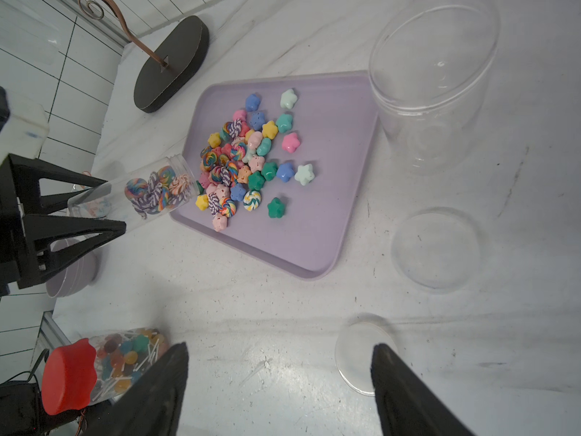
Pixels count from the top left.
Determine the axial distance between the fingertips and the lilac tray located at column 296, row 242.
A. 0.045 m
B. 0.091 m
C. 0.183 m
C
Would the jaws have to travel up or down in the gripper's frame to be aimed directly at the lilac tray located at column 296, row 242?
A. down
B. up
A
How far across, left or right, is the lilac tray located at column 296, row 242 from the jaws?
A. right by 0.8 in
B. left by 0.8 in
A
